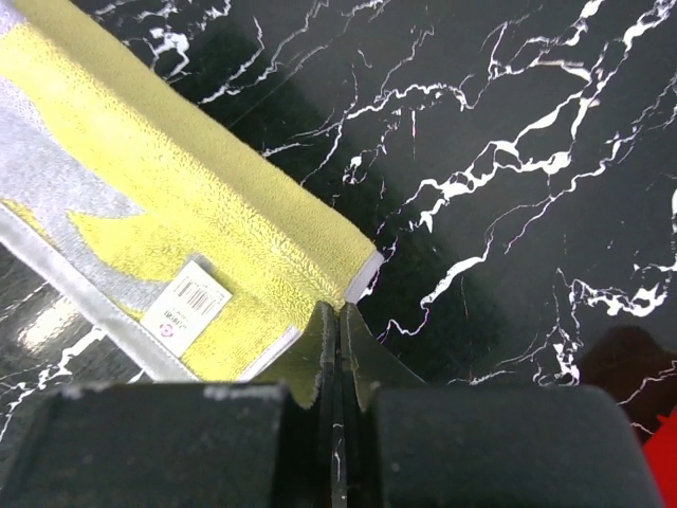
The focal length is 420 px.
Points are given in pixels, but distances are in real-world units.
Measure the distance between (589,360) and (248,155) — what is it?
241mm

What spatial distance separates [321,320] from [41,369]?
8.16 inches

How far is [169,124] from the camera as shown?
0.156 metres

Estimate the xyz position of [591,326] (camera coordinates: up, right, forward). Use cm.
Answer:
(-4.3, 15.9, 26.2)

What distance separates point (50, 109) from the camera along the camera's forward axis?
153 millimetres

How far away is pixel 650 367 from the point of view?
262 mm

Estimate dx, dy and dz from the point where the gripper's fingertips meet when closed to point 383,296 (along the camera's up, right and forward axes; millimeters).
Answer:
(-4, 27, 104)

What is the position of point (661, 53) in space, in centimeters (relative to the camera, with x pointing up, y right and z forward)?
(14.0, 21.7, 28.0)

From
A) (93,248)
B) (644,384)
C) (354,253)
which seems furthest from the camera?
(644,384)

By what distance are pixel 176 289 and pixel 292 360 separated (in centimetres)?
17.0

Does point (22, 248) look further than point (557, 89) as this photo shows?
No

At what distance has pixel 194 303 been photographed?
0.789 ft

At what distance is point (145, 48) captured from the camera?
25.5cm

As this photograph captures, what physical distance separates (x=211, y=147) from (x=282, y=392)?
0.138m

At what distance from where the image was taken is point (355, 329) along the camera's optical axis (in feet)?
0.374

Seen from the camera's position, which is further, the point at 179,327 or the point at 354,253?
the point at 179,327

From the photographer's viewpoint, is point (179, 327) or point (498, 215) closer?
point (179, 327)

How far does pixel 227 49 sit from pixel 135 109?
13.2 centimetres

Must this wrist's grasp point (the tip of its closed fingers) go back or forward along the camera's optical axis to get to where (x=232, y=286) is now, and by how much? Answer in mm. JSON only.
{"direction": "forward", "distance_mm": 90}

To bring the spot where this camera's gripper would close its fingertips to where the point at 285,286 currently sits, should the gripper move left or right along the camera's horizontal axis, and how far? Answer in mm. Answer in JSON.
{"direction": "left", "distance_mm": 20}

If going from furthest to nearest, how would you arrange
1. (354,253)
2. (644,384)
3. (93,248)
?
(644,384), (93,248), (354,253)

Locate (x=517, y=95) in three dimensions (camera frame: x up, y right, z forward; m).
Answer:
(0.107, 0.115, 0.270)

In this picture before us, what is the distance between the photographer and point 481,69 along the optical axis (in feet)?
0.884

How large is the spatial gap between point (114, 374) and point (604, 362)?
30.0 cm

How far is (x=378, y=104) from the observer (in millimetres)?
263

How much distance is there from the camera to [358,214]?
0.256 metres

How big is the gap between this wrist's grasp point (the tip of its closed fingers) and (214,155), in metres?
0.075
